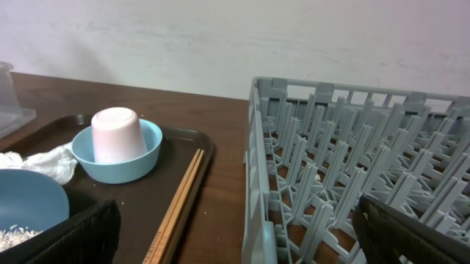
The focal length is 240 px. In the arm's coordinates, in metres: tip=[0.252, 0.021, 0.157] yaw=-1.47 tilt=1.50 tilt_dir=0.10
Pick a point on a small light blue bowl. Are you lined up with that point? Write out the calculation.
Small light blue bowl: at (116, 173)
Spot straight below the gripper: below the image
Offset right in the image ≈ -0.145 m
Offset up in the image ≈ 0.175 m
Image right, in the arm's axes = (cos(yaw), sin(yaw)) = (cos(-1.47), sin(-1.47)) = (0.101, -0.995)
Image up, in the arm's axes = (-sin(yaw), cos(yaw)) = (0.995, 0.101)
Move = offset right × image right + offset up × image up = -0.145 × (0.101, -0.995) + 0.175 × (0.995, 0.101) = (0.159, 0.162) m
Target = tip + move = (0.252, 0.021) + (0.159, 0.162) = (0.411, 0.183) m
Length of the move = √(0.159² + 0.162²) = 0.227 m
Lined up (within 0.02 m)? 0.227 ≥ 0.02, so no
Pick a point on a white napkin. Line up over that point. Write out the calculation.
White napkin: at (54, 163)
Spot straight below the gripper: below the image
Offset right in the image ≈ -0.237 m
Offset up in the image ≈ 0.191 m
Image right, in the arm's axes = (cos(yaw), sin(yaw)) = (cos(-1.47), sin(-1.47)) = (0.101, -0.995)
Image up, in the arm's axes = (-sin(yaw), cos(yaw)) = (0.995, 0.101)
Move = offset right × image right + offset up × image up = -0.237 × (0.101, -0.995) + 0.191 × (0.995, 0.101) = (0.166, 0.255) m
Target = tip + move = (0.252, 0.021) + (0.166, 0.255) = (0.418, 0.276) m
Length of the move = √(0.166² + 0.255²) = 0.304 m
Already lined up (within 0.02 m)? 0.304 ≥ 0.02, so no
